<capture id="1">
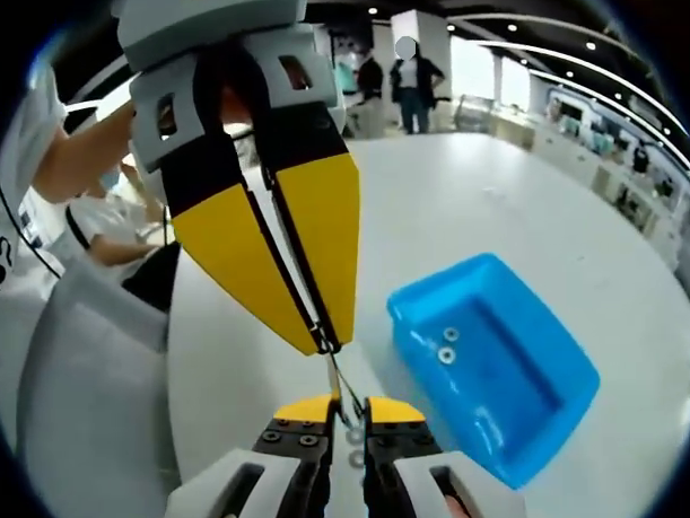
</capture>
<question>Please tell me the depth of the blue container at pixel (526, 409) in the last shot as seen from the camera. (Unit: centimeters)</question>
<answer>I'd say 13.0cm.</answer>
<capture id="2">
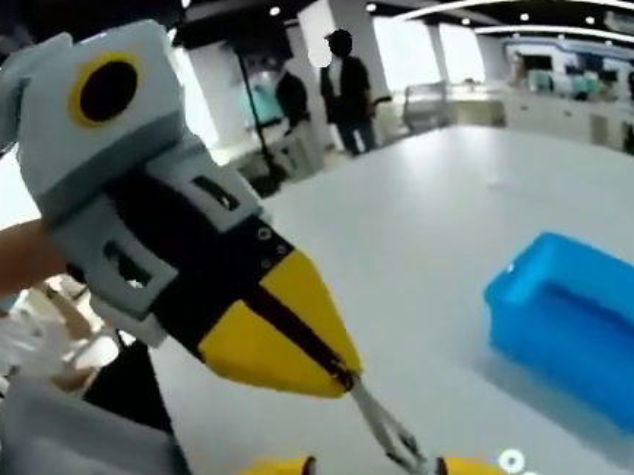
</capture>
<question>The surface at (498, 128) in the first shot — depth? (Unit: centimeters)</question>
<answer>The surface at (498, 128) in the first shot sits about 204.5cm away.</answer>
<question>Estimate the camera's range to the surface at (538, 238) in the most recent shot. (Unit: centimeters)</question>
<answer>Roughly 22.3cm from the viewpoint.</answer>
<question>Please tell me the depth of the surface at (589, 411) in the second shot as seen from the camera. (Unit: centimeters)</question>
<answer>Estimated at 12.2cm.</answer>
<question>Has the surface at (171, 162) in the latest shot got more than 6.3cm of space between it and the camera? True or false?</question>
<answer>True</answer>
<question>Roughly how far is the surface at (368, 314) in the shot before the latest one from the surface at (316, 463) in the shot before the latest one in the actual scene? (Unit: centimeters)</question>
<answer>Somewhere around 18.5cm.</answer>
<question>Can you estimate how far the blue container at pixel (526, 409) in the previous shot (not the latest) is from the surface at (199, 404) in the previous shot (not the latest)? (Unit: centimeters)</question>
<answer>Best guess: 30.2cm.</answer>
